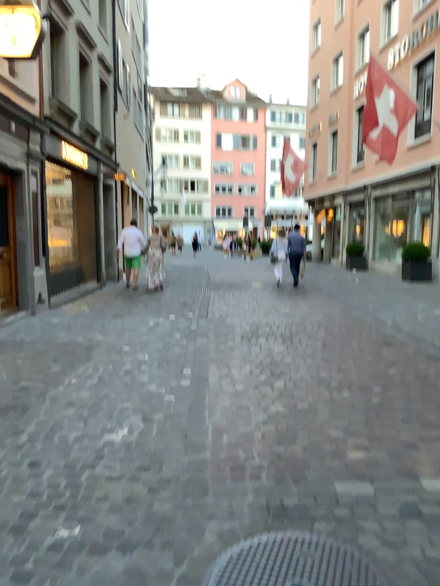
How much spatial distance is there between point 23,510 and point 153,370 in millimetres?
2383

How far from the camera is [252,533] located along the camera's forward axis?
2.13 metres

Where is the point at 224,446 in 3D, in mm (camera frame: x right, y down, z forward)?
(34, 1000, 3045)

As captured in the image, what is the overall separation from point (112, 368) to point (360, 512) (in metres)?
3.08

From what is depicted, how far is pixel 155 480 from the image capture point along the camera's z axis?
2.65 m

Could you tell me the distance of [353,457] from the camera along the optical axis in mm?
2879

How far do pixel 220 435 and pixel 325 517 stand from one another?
3.51 feet

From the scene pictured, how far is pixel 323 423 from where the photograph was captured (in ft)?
10.8

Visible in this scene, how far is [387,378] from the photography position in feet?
13.1

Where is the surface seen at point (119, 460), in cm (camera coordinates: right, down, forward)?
(-59, 103, 288)

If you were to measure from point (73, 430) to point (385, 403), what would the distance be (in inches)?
86.8

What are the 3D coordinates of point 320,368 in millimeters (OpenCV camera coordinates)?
(893, 721, 4277)

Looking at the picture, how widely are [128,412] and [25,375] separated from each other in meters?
1.39

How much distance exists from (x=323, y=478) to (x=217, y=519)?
0.69 m

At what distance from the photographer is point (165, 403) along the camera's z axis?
154 inches

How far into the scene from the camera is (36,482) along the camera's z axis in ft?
8.48

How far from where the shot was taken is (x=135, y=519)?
230cm

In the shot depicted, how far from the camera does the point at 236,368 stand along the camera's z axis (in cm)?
447
